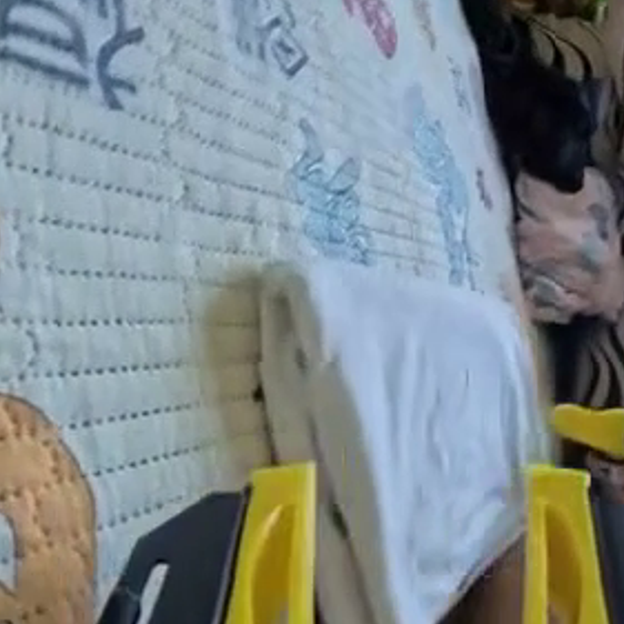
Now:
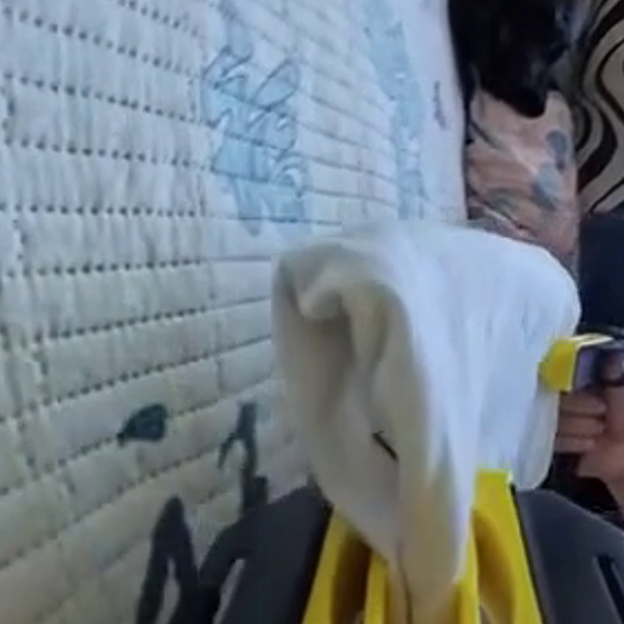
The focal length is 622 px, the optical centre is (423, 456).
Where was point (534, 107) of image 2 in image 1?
[572, 183]
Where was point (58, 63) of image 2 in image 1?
[209, 163]
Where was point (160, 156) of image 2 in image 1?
[271, 222]
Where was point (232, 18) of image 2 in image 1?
[308, 132]
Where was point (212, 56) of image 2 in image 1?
[297, 158]
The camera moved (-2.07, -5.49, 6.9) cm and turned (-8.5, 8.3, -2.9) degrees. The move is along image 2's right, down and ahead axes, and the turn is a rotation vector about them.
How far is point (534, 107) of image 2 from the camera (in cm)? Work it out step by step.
Same point in image 1: (572, 183)
Lens distortion: too large to triangulate
Estimated depth ≈ 70.2 cm
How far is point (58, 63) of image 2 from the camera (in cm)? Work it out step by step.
Same point in image 1: (209, 163)
Lens distortion: too large to triangulate
Estimated depth ≈ 10.6 cm
